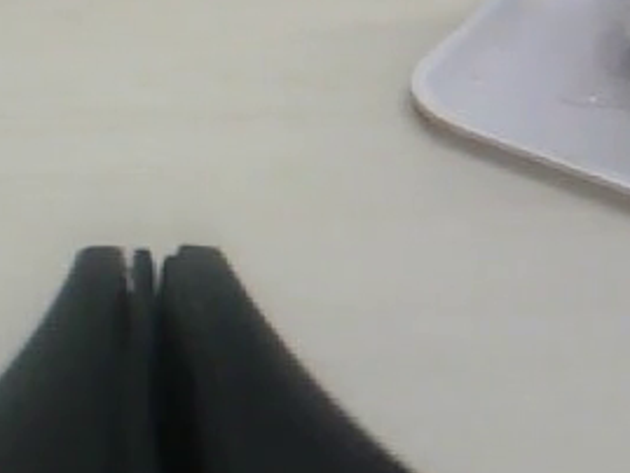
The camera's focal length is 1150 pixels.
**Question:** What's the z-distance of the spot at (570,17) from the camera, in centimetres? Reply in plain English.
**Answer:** The camera is separated from the spot at (570,17) by 50.9 cm.

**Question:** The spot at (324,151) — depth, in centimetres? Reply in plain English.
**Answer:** The z-distance from the camera to the spot at (324,151) is 44.8 cm.

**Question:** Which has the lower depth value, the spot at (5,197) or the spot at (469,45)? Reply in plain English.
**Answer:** Checking the spot at (5,197) against the spot at (469,45), the one with less depth is the spot at (5,197).

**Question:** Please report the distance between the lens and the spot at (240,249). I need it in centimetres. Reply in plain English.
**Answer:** The range from the camera to the spot at (240,249) is 41.8 cm.

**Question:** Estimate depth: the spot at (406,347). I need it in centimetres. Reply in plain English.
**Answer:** The picture puts the spot at (406,347) at a depth of 37.1 cm.

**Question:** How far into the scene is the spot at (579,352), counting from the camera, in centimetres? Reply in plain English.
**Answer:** The depth of the spot at (579,352) is 37.0 cm.

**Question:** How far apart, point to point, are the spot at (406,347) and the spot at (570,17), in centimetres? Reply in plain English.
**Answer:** The 3D distance between the spot at (406,347) and the spot at (570,17) comes to 20.5 cm.

